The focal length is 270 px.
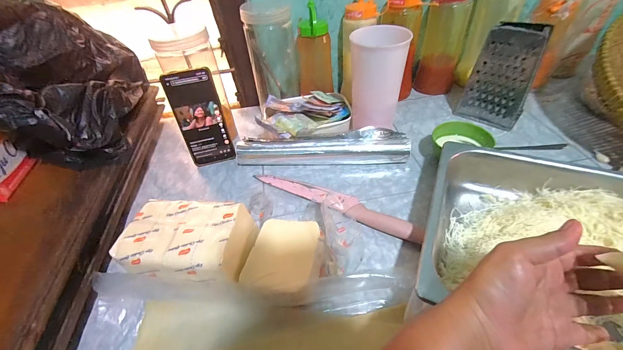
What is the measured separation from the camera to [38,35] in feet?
1.289

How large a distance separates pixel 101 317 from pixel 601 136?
0.829 meters

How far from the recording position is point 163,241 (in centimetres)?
30.6

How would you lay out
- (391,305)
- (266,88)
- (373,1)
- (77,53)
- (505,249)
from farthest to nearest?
(266,88) > (373,1) > (77,53) > (391,305) > (505,249)

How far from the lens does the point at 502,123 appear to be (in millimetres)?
517

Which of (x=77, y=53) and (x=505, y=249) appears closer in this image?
(x=505, y=249)

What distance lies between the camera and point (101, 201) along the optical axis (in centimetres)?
37.1

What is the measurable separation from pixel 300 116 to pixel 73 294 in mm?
404

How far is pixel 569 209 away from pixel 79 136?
2.128ft

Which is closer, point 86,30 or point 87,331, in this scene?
point 87,331

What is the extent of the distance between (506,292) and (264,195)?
33.7cm

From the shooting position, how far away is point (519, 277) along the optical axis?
196mm

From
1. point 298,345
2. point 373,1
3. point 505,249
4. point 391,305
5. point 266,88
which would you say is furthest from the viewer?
point 266,88

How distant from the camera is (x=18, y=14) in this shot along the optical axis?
379 millimetres

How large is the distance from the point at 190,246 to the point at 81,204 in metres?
0.177

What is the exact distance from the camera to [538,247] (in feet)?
0.656

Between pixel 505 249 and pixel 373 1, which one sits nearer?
pixel 505 249

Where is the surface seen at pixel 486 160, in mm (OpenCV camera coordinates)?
(257, -21, 396)

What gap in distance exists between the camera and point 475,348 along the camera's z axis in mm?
194

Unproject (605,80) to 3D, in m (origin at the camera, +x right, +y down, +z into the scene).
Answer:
(0.458, -0.147, 0.419)

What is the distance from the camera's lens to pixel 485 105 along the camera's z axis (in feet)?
1.726

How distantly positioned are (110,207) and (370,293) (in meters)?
0.384

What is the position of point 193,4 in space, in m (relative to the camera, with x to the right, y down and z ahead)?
(-0.245, -0.355, 0.562)
